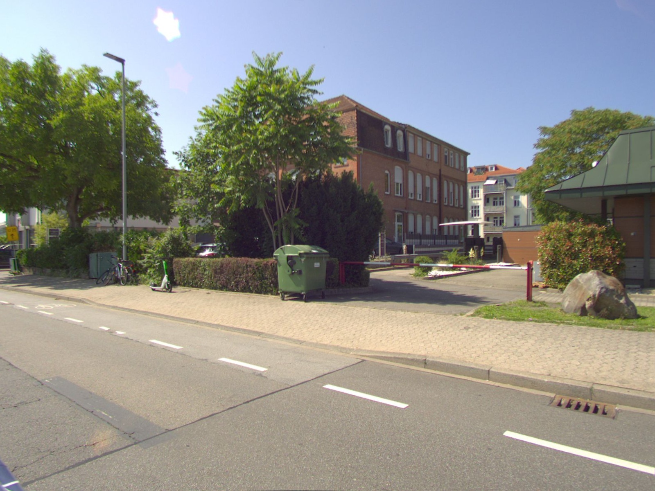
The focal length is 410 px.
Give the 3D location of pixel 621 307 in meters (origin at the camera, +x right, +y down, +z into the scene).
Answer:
(4.92, 1.01, 7.17)

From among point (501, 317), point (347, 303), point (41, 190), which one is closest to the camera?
point (501, 317)

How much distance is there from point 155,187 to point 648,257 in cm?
2171

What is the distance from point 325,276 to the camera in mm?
11236

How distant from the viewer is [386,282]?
1828cm

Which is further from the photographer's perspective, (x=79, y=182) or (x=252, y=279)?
(x=79, y=182)

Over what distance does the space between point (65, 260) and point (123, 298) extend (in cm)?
1004

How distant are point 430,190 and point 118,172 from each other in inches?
1342

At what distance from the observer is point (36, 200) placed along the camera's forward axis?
1973 cm

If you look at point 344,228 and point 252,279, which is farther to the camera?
point 344,228

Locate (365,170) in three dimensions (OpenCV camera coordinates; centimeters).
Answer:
(322, -622, 3508)

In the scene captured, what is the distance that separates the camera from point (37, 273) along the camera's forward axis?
77.2 ft

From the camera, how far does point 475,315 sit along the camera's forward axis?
796 cm

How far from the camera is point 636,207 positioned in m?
14.5

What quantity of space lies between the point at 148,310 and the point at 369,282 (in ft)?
25.0

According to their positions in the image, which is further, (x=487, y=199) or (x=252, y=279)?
(x=487, y=199)

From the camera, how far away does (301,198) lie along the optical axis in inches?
538

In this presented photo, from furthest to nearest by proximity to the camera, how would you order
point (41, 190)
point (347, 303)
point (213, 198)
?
point (41, 190)
point (213, 198)
point (347, 303)

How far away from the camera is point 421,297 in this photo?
12581mm

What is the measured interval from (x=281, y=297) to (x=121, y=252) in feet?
31.1

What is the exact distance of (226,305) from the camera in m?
10.7

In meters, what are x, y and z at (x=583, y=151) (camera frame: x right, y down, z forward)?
(23.97, -8.58, 39.89)

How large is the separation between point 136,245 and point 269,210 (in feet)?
19.7
